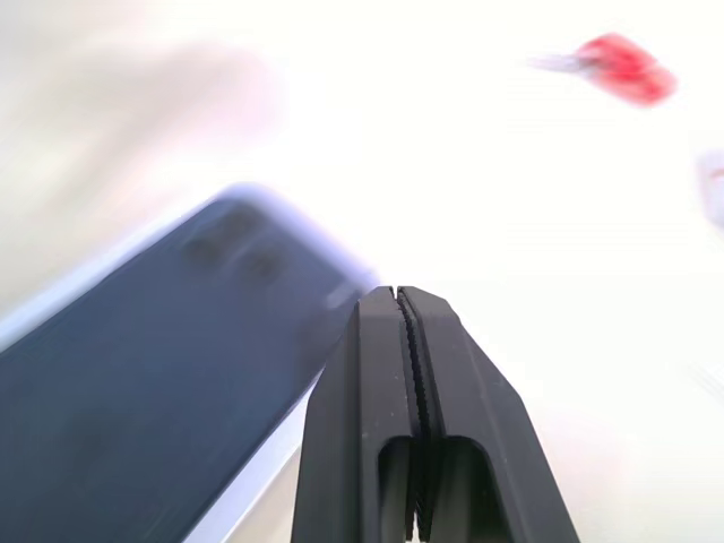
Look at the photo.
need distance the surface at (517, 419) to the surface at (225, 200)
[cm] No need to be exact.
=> 14
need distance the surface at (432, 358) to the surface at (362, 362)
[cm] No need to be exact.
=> 1
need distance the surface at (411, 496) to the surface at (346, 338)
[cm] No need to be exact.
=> 3
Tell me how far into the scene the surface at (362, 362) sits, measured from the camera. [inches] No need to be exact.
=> 3
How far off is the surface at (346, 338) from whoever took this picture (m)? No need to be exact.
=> 0.08
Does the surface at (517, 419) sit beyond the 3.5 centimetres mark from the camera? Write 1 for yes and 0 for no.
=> 1
